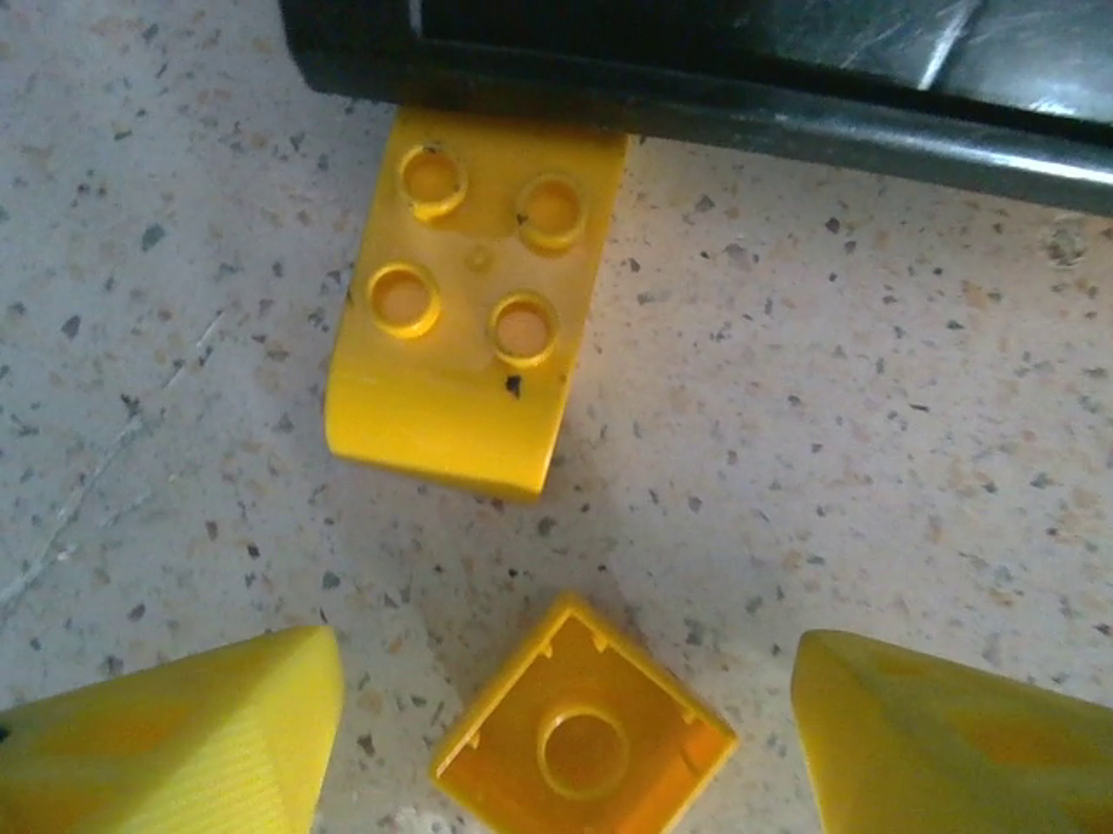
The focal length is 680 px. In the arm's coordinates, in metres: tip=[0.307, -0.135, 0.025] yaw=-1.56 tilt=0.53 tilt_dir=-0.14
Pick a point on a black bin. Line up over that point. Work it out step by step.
Black bin: pixel (696, 79)
Where the gripper would land: (563, 658)
Offset right in the picture ~ 0.013 m
Offset up in the picture ~ 0.072 m
Picture right, in the arm's axes = (cos(yaw), sin(yaw)) = (cos(-1.56), sin(-1.56)) = (0.011, -1.000)
Picture up, in the arm's axes = (-sin(yaw), cos(yaw)) = (1.000, 0.011)
Move = offset right * picture right + offset up * picture up = 0.013 * (0.011, -1.000) + 0.072 * (1.000, 0.011) = (0.072, -0.012) m
Target = tip + move = (0.307, -0.135) + (0.072, -0.012) = (0.379, -0.147) m
Distance to move = sqrt(0.072**2 + (-0.012)**2) = 0.073 m
Already lined up (within 0.02 m)? 0.073 >= 0.02, so no
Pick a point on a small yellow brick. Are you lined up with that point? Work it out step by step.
Small yellow brick: pixel (583, 751)
Where the gripper would land: (563, 658)
Offset right in the picture ~ 0.003 m
Offset up in the picture ~ -0.014 m
Picture right, in the arm's axes = (cos(yaw), sin(yaw)) = (cos(-1.56), sin(-1.56)) = (0.011, -1.000)
Picture up, in the arm's axes = (-sin(yaw), cos(yaw)) = (1.000, 0.011)
Move = offset right * picture right + offset up * picture up = 0.003 * (0.011, -1.000) + (-0.014) * (1.000, 0.011) = (-0.014, -0.003) m
Target = tip + move = (0.307, -0.135) + (-0.014, -0.003) = (0.293, -0.138) m
Distance to move = sqrt((-0.014)**2 + (-0.003)**2) = 0.014 m
Lined up (within 0.02 m)? 0.014 < 0.02, so yes
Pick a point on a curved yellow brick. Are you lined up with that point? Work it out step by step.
Curved yellow brick: pixel (466, 330)
Where the gripper would land: (563, 658)
Offset right in the picture ~ -0.015 m
Offset up in the picture ~ 0.044 m
Picture right, in the arm's axes = (cos(yaw), sin(yaw)) = (cos(-1.56), sin(-1.56)) = (0.011, -1.000)
Picture up, in the arm's axes = (-sin(yaw), cos(yaw)) = (1.000, 0.011)
Move = offset right * picture right + offset up * picture up = -0.015 * (0.011, -1.000) + 0.044 * (1.000, 0.011) = (0.044, 0.015) m
Target = tip + move = (0.307, -0.135) + (0.044, 0.015) = (0.351, -0.120) m
Distance to move = sqrt(0.044**2 + 0.015**2) = 0.046 m
Lined up (within 0.02 m)? 0.046 >= 0.02, so no
